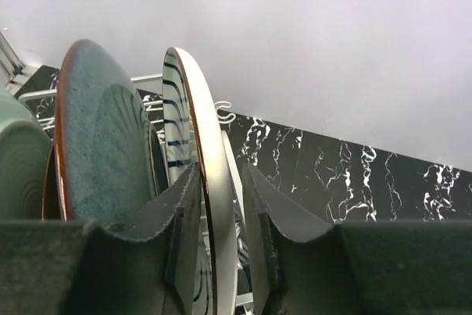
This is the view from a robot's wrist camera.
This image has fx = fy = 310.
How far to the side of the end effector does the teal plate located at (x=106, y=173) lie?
Left 0.049 metres
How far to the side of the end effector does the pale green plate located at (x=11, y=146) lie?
Left 0.135 metres
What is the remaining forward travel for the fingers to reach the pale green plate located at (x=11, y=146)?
0.037 metres
